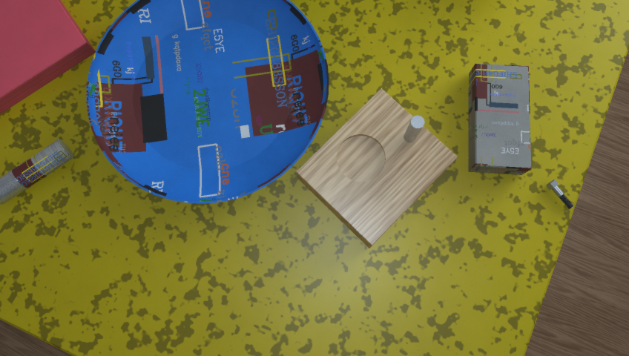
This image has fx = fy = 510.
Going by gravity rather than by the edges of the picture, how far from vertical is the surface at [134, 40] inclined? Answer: 64 deg
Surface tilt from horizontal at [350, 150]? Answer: 0 deg
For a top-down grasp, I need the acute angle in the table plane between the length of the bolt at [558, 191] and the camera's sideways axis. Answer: 54 deg
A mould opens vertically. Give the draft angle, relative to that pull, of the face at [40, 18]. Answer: 90 deg
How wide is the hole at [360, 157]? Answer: 3.7cm
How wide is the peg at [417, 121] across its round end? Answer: 0.9cm
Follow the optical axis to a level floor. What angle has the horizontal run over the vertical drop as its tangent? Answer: 13 deg
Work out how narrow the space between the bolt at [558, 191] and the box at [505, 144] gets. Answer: 1.9cm
